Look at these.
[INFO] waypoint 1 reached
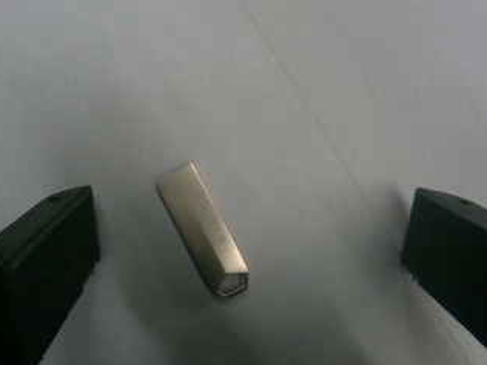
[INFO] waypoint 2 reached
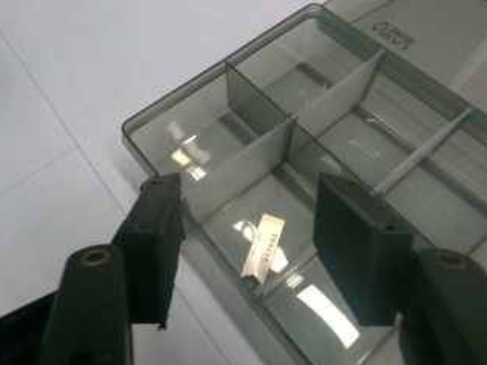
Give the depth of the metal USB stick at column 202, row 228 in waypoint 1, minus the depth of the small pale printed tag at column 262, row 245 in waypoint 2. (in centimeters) -7.1
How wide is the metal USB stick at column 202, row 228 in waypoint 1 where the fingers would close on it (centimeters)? 1.3
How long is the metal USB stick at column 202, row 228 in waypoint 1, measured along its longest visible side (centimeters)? 4.0
